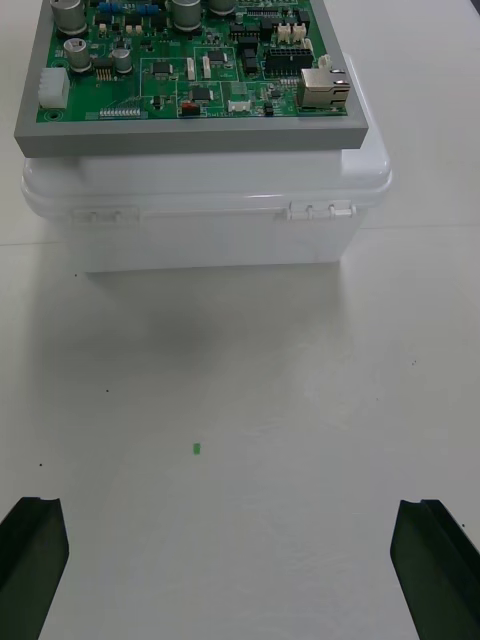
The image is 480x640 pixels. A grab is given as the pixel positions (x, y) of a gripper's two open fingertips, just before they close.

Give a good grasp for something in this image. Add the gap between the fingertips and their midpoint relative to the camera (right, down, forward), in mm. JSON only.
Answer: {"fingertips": [[264, 87], [375, 99]], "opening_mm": 64, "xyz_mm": [50, -132, 225]}

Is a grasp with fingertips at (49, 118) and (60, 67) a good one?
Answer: No

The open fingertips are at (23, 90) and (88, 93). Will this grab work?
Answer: Yes

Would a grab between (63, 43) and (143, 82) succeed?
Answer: Yes

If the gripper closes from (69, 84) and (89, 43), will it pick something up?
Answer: Yes

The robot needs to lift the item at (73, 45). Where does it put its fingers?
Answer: [[50, 57], [152, 72]]

